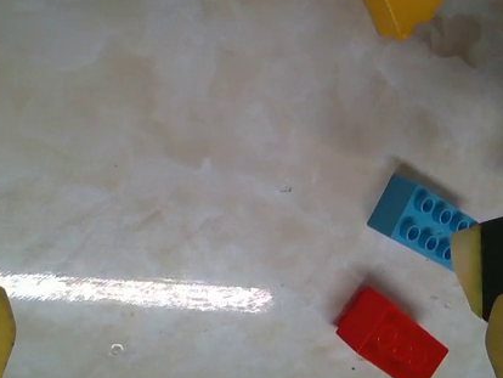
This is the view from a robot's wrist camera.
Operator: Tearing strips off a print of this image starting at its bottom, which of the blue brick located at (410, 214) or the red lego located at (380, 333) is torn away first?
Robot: The red lego.
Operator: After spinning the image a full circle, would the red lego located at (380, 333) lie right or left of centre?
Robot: Right.
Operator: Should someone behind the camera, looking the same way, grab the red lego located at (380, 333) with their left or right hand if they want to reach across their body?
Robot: Left.
